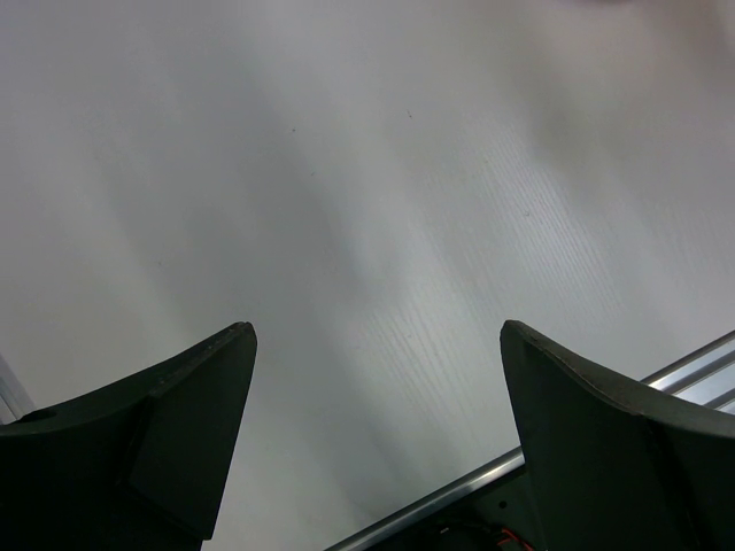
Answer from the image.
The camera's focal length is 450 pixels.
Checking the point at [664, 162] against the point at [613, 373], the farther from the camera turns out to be the point at [664, 162].
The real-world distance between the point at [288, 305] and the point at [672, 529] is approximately 29.2 centimetres.
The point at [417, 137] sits 33.1 centimetres from the camera.
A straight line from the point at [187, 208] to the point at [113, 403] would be 26.9 centimetres long.
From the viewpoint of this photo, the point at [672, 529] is 6.5 centimetres away.
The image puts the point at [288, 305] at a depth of 33.7 centimetres.
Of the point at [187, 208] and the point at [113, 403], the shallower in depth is the point at [113, 403].
